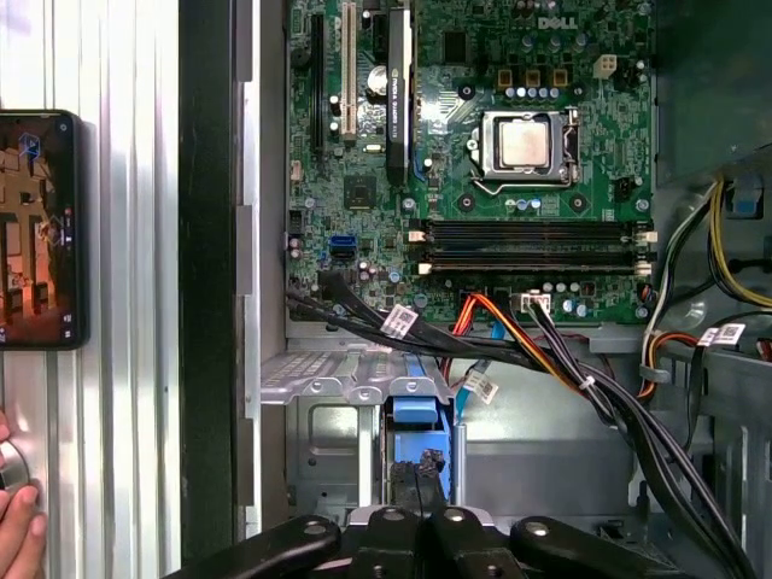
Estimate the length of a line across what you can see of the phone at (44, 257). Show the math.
Actual span: about 16.5 cm
Edges: (44, 110), (44, 349)
Span in the image = 349 - 110 = 239 px
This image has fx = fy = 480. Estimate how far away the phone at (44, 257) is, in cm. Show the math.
Distance from the camera = focal length * actual span / span in the image = 480 * 16.5 / 239 = 33.1 cm
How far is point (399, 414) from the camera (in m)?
0.176
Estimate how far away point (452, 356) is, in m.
0.267
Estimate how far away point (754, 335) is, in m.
0.237
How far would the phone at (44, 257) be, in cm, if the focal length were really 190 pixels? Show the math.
Distance from the camera = focal length * actual span / span in the image = 190 * 16.5 / 239 = 13.1 cm
